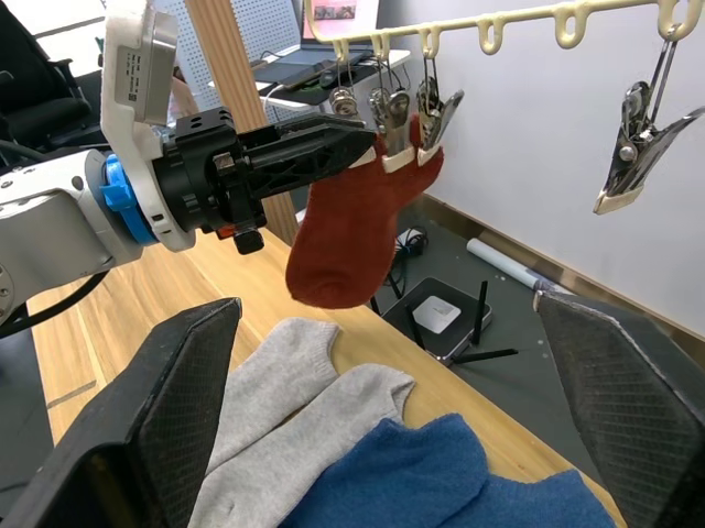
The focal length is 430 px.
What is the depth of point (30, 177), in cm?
20.9
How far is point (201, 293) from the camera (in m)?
0.53
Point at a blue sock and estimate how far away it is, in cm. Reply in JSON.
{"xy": [404, 477], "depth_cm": 30.0}
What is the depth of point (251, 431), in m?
0.35
